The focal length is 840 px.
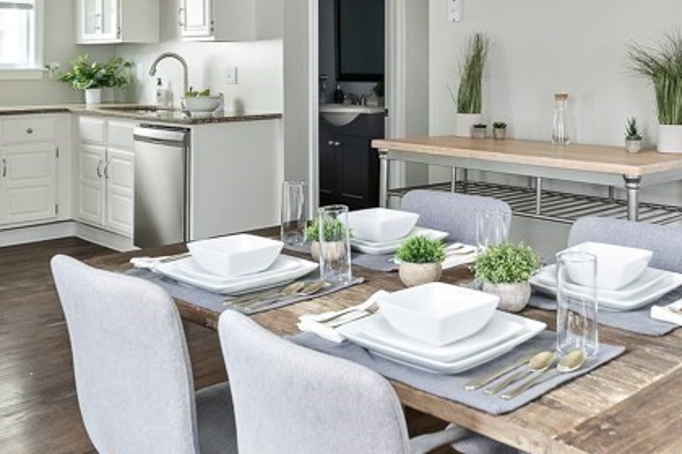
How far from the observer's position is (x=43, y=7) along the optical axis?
6.39 m

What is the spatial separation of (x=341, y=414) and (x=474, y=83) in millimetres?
3382

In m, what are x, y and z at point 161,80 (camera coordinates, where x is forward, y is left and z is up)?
(6.30, 1.30, 1.10)

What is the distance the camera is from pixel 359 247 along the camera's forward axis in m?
2.28

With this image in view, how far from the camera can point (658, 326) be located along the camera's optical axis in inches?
63.1

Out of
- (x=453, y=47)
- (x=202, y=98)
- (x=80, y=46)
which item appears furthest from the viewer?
(x=80, y=46)

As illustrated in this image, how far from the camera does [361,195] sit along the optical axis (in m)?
5.87

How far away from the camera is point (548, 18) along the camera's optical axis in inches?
160

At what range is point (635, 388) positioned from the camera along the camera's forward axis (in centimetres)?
134

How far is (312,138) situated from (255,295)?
3.73m

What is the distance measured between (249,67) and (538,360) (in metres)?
4.42

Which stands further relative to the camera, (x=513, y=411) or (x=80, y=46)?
(x=80, y=46)

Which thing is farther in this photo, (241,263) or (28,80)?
(28,80)

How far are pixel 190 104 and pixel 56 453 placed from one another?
302cm

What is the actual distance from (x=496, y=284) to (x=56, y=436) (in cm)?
190

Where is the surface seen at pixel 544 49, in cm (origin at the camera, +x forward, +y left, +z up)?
(411, -103, 90)

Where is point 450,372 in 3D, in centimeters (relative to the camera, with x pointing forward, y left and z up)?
(143, -19, -23)

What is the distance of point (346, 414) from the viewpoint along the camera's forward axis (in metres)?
1.16

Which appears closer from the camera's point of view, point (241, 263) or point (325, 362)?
point (325, 362)

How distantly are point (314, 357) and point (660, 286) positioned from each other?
0.97 metres

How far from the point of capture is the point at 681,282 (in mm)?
1841

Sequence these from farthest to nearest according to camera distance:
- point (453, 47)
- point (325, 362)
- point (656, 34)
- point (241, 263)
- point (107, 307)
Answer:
point (453, 47) → point (656, 34) → point (241, 263) → point (107, 307) → point (325, 362)

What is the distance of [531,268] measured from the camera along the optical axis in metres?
1.70
